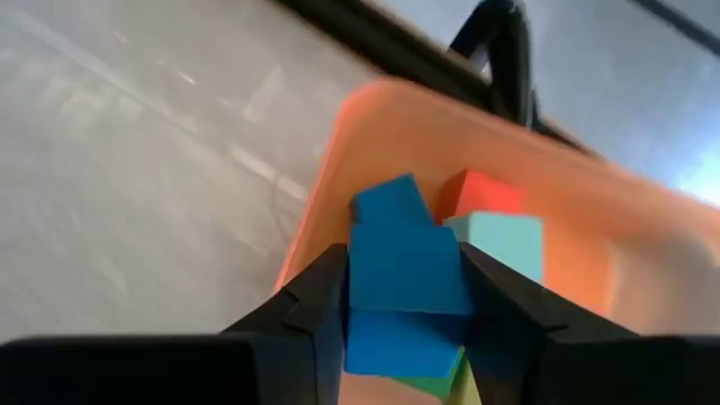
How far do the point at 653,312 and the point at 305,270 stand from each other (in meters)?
0.22

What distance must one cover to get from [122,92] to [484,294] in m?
0.21

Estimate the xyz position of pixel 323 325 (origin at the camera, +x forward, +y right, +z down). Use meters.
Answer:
(0.067, -0.007, 0.023)

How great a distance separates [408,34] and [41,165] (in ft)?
0.69

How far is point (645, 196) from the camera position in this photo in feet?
0.52

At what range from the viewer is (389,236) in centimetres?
9.6

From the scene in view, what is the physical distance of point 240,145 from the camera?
202mm

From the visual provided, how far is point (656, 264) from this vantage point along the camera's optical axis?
0.20m

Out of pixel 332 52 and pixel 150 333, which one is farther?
pixel 332 52

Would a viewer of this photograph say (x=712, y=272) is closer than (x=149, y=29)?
Yes

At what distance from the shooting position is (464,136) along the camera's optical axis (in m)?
0.16

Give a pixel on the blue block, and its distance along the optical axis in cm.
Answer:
(401,280), 8.7 cm

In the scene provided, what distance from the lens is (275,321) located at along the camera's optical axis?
61mm

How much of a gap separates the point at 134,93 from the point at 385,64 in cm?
14.1

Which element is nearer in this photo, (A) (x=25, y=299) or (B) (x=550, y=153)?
(B) (x=550, y=153)

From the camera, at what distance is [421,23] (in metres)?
0.23

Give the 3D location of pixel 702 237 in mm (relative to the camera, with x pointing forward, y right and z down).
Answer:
(170, 162, 17)

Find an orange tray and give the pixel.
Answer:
(585,225)

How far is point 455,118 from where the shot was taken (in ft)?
0.49
